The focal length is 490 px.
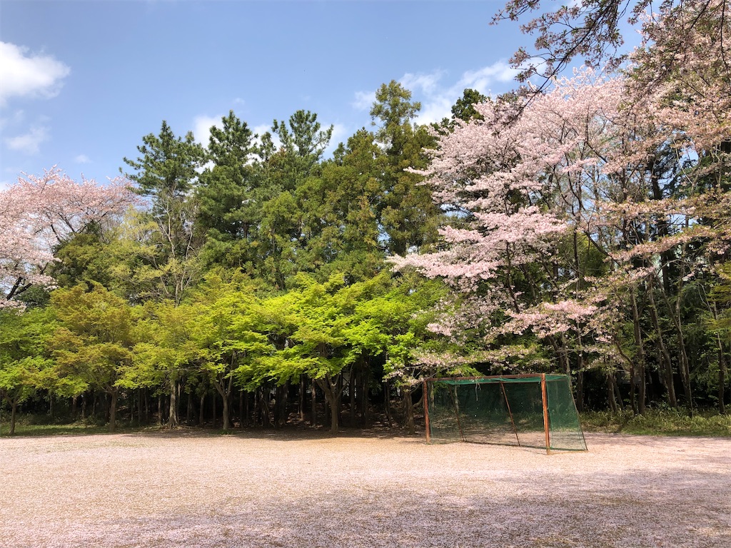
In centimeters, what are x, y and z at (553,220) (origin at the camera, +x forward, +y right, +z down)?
(1341, 513, -145)

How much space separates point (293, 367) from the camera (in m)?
14.5

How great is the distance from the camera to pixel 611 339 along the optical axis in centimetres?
1327

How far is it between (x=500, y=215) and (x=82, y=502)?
11276 millimetres

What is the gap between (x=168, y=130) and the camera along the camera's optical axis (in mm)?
30922

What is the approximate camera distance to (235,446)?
13.9 meters

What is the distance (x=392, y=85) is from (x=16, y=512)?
19.0 m

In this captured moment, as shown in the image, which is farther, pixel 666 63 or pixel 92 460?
pixel 92 460

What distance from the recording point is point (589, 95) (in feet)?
45.6

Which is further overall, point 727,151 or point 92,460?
point 727,151

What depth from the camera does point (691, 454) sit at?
962 centimetres

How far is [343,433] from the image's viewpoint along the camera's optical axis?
17.7m

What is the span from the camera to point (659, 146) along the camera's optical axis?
48.8 feet

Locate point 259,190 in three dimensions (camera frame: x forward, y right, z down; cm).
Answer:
(2580, -556, -440)

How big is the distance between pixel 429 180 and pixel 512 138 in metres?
3.43

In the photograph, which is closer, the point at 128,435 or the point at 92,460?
the point at 92,460

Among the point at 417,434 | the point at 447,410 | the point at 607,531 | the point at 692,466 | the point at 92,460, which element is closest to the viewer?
the point at 607,531

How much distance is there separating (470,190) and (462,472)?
30.7 feet

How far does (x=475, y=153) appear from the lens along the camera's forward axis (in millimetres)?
16234

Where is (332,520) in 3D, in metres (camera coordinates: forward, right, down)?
(4.91, -0.33, 2.47)

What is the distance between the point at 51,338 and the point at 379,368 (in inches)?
491

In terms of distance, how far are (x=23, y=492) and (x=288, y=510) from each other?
4.24m

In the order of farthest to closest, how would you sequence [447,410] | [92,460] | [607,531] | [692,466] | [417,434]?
[417,434], [447,410], [92,460], [692,466], [607,531]
